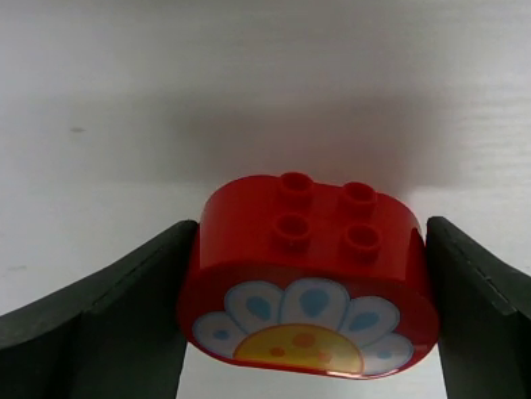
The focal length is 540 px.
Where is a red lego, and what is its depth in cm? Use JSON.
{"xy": [307, 280], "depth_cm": 11.2}
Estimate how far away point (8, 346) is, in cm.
6.5
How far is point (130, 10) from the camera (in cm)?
14.9
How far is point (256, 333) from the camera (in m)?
0.122
